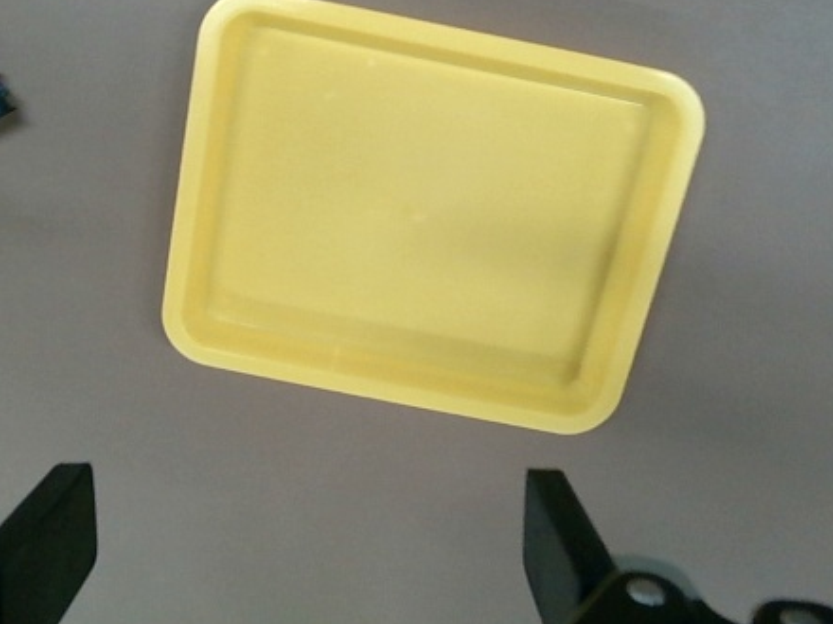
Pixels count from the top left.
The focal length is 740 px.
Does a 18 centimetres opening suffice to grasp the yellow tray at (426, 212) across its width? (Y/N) N
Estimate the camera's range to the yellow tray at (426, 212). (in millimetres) approximately 523 millimetres
